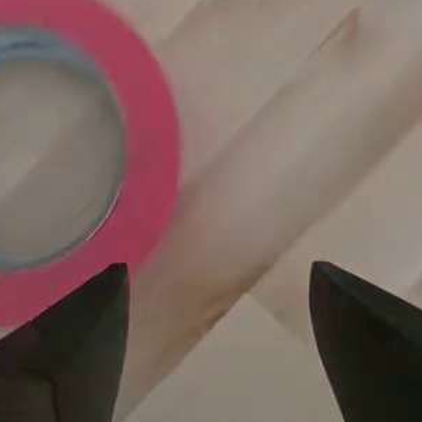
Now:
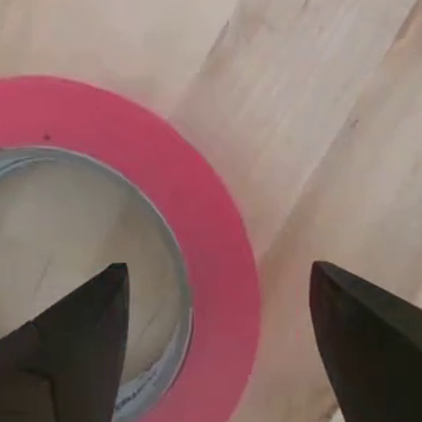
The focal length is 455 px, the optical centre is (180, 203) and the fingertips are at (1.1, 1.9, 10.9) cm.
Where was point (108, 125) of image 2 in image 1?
[99, 30]
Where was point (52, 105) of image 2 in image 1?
[59, 4]
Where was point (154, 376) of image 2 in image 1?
[72, 239]
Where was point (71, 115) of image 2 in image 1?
[72, 15]
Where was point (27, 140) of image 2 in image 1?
[31, 24]
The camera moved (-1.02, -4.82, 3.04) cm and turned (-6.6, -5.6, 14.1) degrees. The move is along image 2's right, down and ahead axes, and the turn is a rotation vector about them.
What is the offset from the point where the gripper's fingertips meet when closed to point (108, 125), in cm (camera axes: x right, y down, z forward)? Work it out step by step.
Match in image 1: (99, 30)
Lens distortion: small
Without the rotation = (99, 30) rotated by (6.6, 5.6, -14.1) degrees = (94, -8)
Disparity in y = -8 - 125 = -133 px
Pixels from centre = -8 - 203 = -211 px
Depth = (focal length * move down - pixels from centre * move ahead) / disparity = (455 * (-4.82) - (-211) * 3.04) / (-133) = (-2193.1 - (-641.44)) / (-133) = -1551.66 / (-133) = 11.7 cm
Right of the camera = (x - centre x) * depth / focal length = (108 - 180) * 11.7 / 455 = -1.9 cm
Down from the camera = (y - centre y) * depth / focal length = (125 - 203) * 11.7 / 455 = -2.0 cm
From the fingertips = (right, down, depth) - fingertips = (-1.9, -2.0, 11.7) - (1.1, 1.9, 10.9) = (-3.0, -3.9, 0.8) cm
Is that point where the fingertips would close? no
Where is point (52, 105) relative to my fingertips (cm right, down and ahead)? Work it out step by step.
Match in image 1: (59, 4)
Lens distortion: small
Without the rotation = (59, 4) rotated by (6.6, 5.6, -14.1) degrees = (48, -23)
Disparity in y = -23 - 105 = -128 px
Pixels from centre = -23 - 203 = -226 px
Depth = (focal length * move down - pixels from centre * move ahead) / disparity = (455 * (-4.82) - (-226) * 3.04) / (-128) = (-2193.1 - (-687.04)) / (-128) = -1506.06 / (-128) = 11.8 cm
Right of the camera = (x - centre x) * depth / focal length = (52 - 180) * 11.8 / 455 = -3.3 cm
Down from the camera = (y - centre y) * depth / focal length = (105 - 203) * 11.8 / 455 = -2.5 cm
From the fingertips = (right, down, depth) - fingertips = (-3.3, -2.5, 11.8) - (1.1, 1.9, 10.9) = (-4.4, -4.4, 0.9) cm
Is that point where the fingertips would close? no
